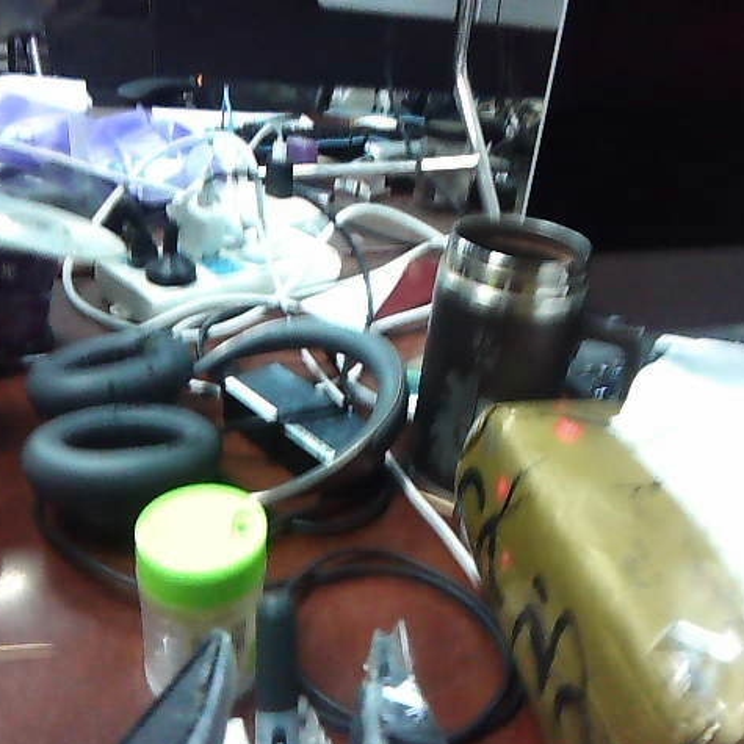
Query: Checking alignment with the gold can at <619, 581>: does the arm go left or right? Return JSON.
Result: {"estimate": "right"}
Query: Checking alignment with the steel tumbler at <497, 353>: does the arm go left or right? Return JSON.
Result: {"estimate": "right"}
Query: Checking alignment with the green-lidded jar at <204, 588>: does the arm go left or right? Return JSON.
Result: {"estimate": "left"}
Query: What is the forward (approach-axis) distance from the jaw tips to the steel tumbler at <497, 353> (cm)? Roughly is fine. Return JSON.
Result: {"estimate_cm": 27}
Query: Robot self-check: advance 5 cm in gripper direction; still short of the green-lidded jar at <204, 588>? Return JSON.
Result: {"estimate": true}
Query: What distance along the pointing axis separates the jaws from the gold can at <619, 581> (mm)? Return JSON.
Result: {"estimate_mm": 125}
